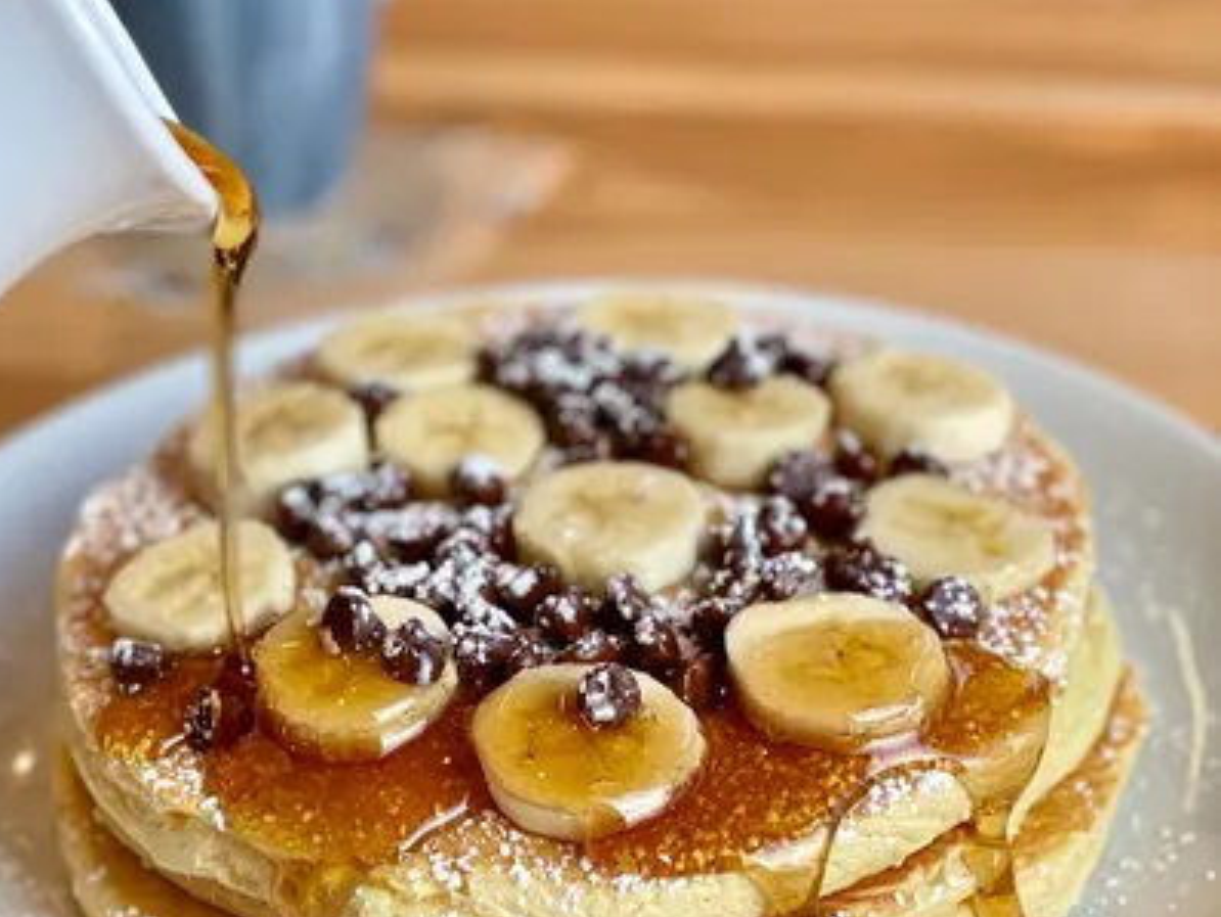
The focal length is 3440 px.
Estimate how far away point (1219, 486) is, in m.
0.60
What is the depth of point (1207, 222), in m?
0.74
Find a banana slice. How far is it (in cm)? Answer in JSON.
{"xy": [584, 755], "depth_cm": 49.9}
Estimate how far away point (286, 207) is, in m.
0.78
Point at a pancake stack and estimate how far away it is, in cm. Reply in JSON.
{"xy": [593, 697], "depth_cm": 50.0}
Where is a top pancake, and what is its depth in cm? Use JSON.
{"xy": [483, 851], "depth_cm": 49.5}
